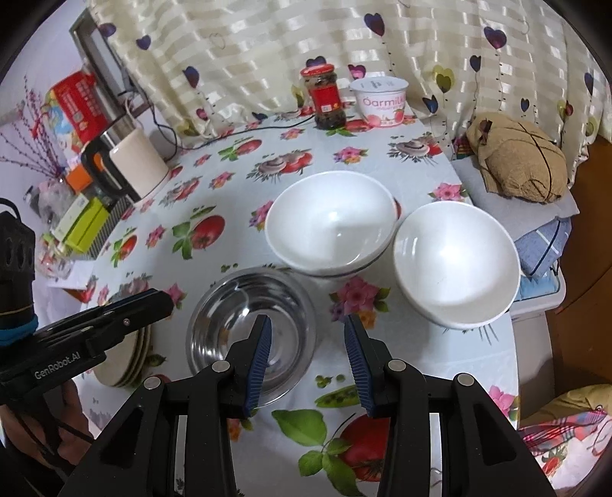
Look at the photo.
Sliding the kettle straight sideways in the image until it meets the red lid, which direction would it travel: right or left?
Right.
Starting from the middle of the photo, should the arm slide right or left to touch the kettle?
Left.
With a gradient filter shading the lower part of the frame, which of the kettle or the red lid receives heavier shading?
The kettle.
